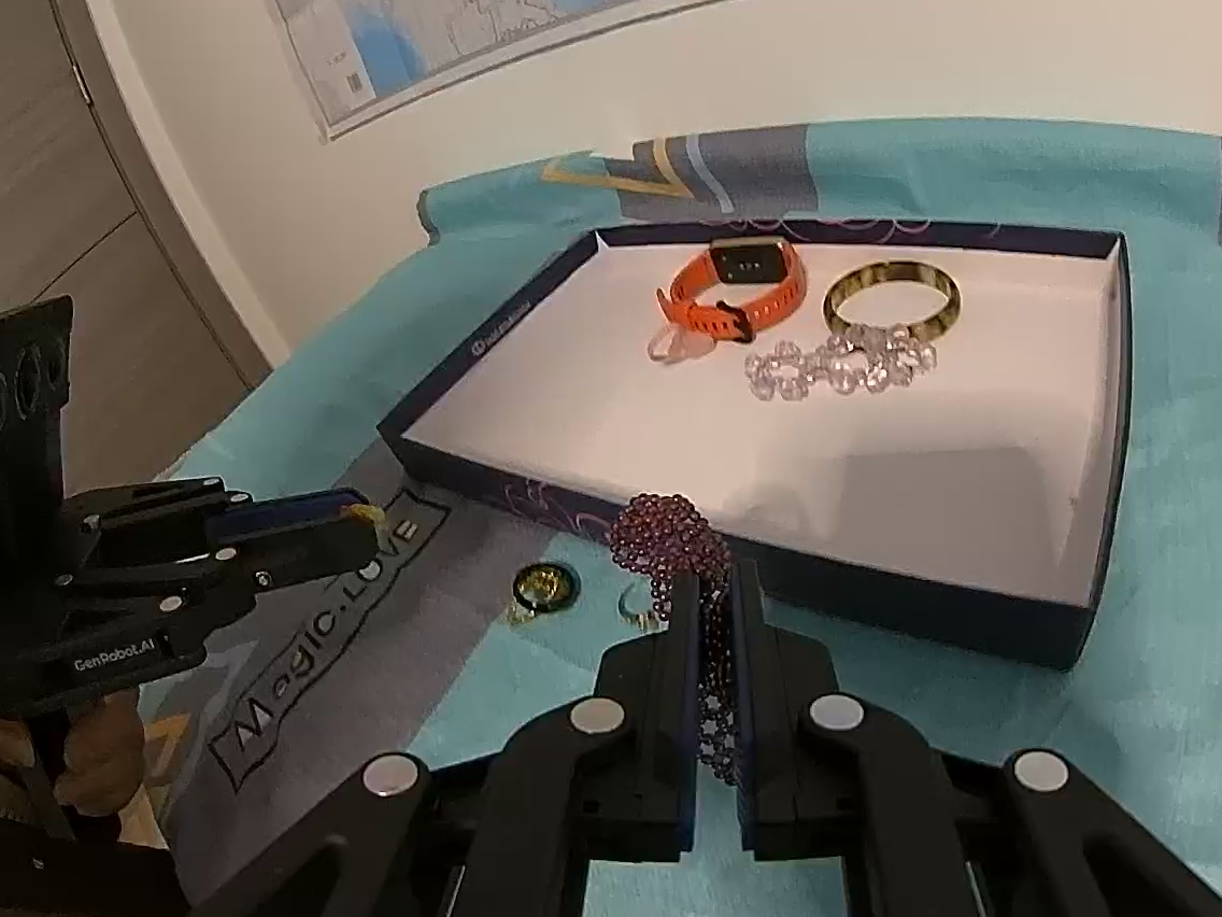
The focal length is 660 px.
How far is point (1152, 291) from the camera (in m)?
0.243
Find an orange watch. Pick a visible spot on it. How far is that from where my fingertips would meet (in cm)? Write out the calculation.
Where the fingertips would meet: pixel (713, 606), depth ≈ 12.9 cm
Orange watch: pixel (732, 261), depth ≈ 33.6 cm
Forward = object depth - fingertip depth = 33.6 - 12.9 = 20.7 cm
Right of the fingertips ≈ 1.1 cm
Down from the fingertips ≈ -12.2 cm
Distance = √(forward² + right² + down²) = √(20.7² + 1.1² + (-12.2)²) = 24.1 cm
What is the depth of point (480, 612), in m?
0.228
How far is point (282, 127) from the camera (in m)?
0.712
